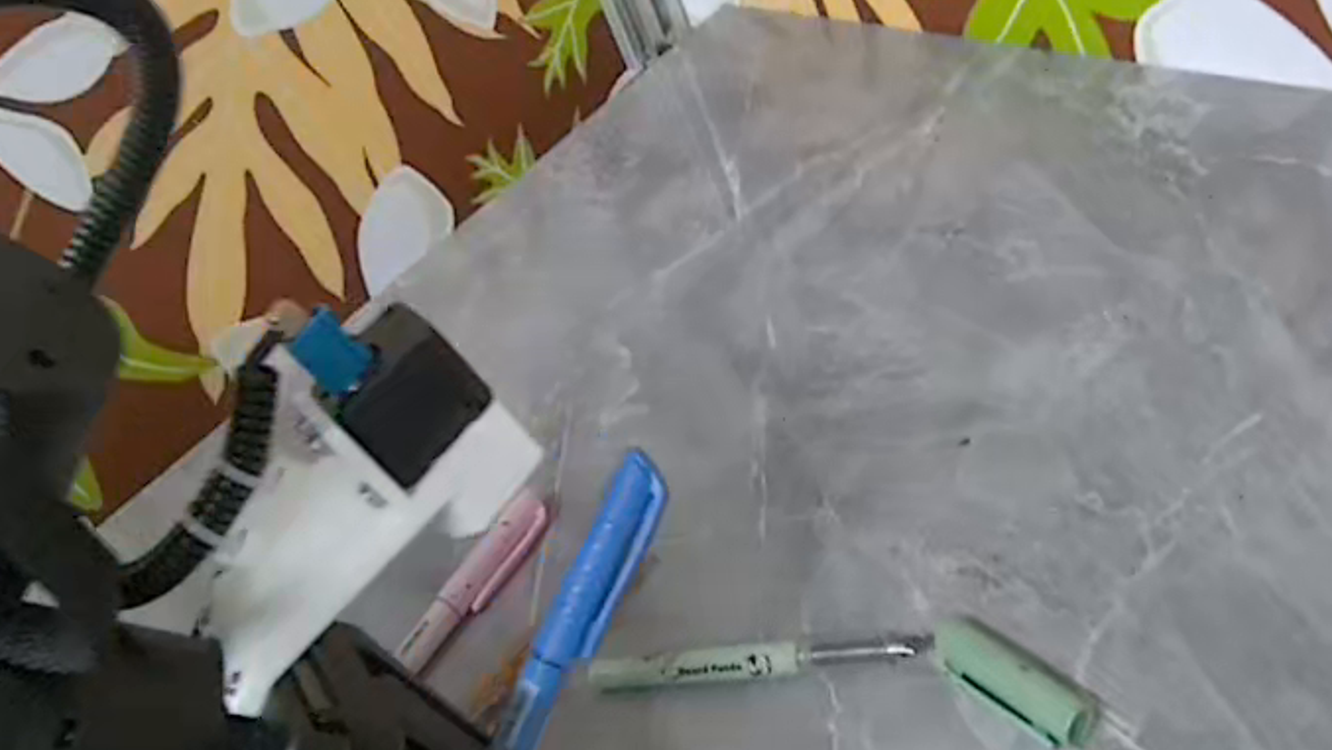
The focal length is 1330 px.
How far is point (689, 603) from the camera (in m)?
0.486
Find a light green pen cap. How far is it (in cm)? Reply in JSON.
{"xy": [992, 672], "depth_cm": 40.7}
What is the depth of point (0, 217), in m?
0.661
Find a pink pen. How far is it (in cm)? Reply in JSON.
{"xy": [455, 605], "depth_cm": 52.2}
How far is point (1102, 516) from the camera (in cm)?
44.7
